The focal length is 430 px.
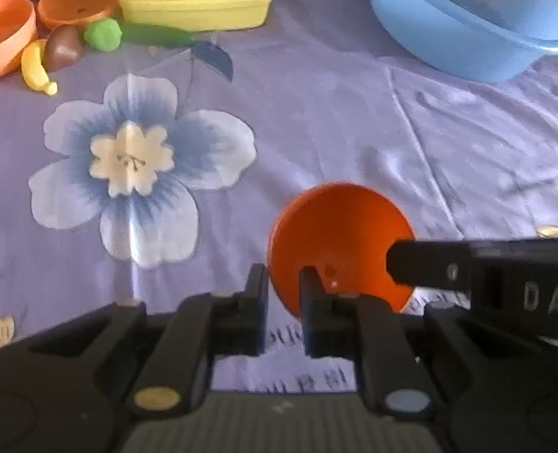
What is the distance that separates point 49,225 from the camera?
0.857 ft

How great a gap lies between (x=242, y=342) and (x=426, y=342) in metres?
0.045

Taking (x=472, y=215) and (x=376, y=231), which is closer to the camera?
(x=376, y=231)

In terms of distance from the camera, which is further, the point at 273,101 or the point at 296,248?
the point at 273,101

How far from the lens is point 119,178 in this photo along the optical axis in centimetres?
28.7

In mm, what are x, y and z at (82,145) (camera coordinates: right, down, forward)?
(-149, -58, 295)

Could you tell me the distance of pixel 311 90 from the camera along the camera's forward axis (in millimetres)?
354

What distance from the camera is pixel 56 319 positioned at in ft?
0.765

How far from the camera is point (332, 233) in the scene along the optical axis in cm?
18.3

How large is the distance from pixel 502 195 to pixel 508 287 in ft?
0.906

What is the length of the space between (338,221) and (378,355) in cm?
10.8

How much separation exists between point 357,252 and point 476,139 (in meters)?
0.242

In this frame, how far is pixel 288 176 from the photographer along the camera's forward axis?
1.006 feet

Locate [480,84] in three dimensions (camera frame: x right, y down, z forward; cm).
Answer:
(21.2, -14.4, 39.3)

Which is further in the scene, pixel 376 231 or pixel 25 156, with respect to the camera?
pixel 25 156

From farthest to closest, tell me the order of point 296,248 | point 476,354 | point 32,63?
point 32,63
point 296,248
point 476,354

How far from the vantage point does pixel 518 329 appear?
0.083m

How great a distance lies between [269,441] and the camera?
5.6cm

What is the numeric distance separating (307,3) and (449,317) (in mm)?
422

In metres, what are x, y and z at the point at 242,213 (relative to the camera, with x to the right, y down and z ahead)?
(-0.025, -0.009, 0.287)

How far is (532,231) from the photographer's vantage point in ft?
1.023

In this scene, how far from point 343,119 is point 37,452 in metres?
0.330

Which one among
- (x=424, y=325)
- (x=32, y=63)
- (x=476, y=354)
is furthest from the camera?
(x=32, y=63)
